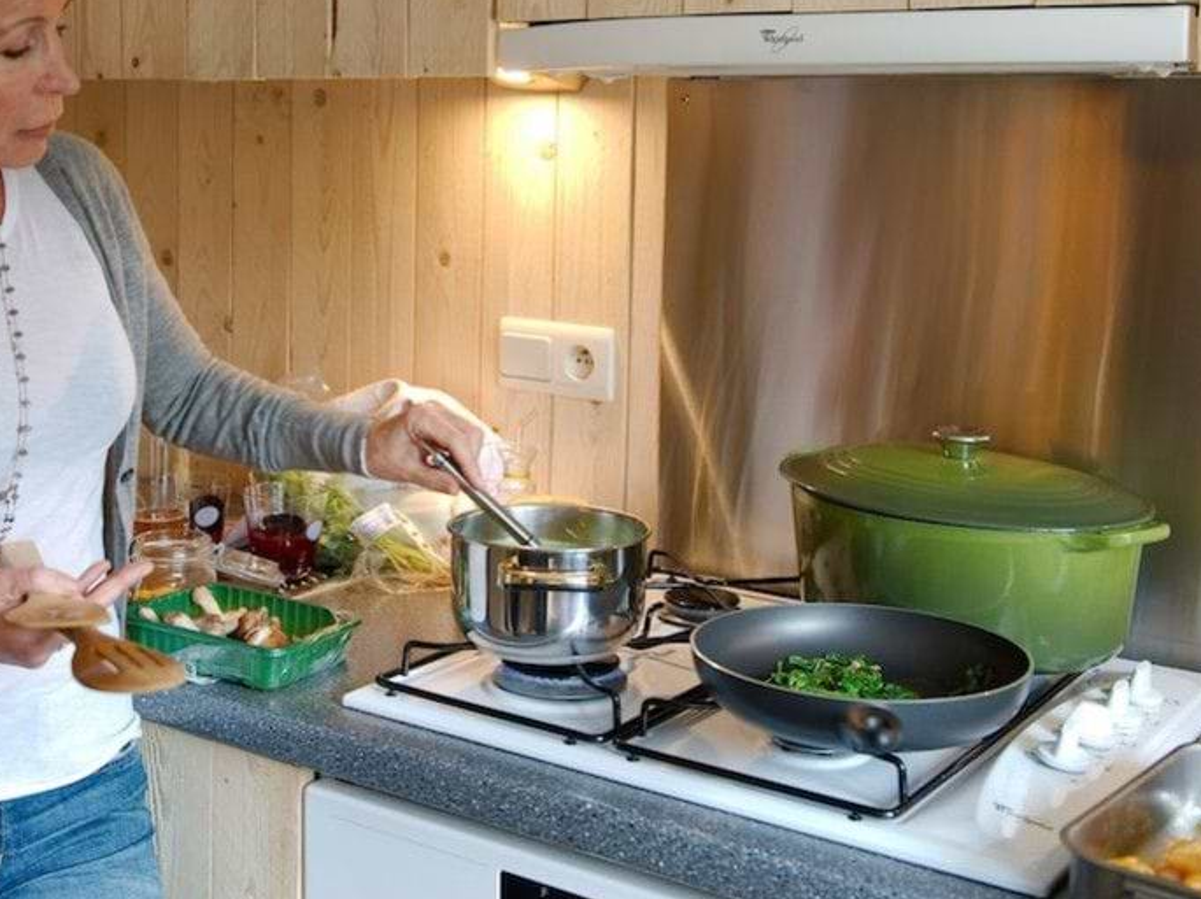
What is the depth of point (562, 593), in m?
1.61
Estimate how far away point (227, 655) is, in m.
1.77
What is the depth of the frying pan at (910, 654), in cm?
151.4
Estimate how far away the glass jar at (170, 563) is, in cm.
205.9
